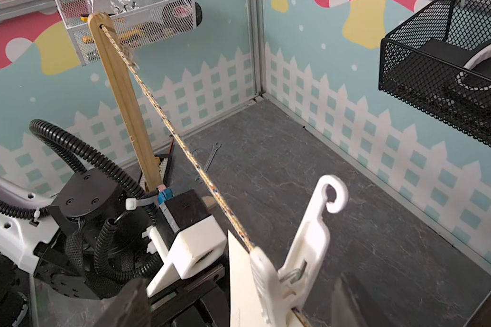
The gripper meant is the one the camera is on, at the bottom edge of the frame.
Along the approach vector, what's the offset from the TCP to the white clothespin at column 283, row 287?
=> Approximately 3.8 centimetres
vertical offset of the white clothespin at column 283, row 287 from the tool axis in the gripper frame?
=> Down 4.3 centimetres
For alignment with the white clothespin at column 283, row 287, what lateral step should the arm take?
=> Right 2.1 centimetres
